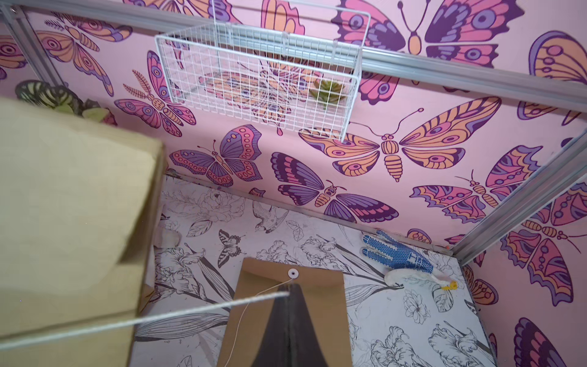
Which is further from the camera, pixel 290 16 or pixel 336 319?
pixel 336 319

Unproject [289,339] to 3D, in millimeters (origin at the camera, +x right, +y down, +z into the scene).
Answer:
(0, 48, 66)

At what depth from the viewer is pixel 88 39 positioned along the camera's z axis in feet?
1.59

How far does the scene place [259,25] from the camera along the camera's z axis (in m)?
0.39

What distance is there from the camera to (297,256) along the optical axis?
1.678 ft

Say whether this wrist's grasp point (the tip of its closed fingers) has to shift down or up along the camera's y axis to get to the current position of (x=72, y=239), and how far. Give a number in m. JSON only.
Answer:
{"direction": "up", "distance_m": 0.035}

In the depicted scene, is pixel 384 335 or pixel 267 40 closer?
pixel 267 40

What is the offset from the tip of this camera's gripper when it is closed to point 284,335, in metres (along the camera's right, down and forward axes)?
(-0.002, -0.003, -0.028)

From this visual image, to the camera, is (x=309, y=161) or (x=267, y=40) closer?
(x=267, y=40)

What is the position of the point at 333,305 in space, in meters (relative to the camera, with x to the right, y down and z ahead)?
(0.096, 0.249, 0.438)

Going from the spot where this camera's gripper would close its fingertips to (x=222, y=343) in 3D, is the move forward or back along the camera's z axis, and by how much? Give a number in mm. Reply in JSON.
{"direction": "forward", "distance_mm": 280}

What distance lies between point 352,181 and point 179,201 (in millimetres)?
487

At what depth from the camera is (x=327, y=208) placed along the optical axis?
0.62 metres

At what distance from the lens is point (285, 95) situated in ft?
1.49

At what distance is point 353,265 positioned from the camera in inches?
20.14

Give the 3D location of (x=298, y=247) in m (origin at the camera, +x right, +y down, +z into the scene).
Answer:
(0.026, 0.161, 0.530)

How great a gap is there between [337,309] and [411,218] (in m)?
0.31

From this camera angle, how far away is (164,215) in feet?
1.81

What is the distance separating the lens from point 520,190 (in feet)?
1.46

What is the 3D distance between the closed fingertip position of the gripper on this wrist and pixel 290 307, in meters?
0.02

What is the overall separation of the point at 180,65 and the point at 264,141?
0.807 feet

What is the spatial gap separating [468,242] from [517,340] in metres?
0.20

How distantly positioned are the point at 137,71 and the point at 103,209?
60.1cm

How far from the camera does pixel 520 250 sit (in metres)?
0.45

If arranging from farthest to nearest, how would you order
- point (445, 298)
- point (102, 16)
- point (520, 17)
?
point (445, 298) > point (102, 16) > point (520, 17)

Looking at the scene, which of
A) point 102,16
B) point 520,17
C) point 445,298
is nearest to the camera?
point 520,17
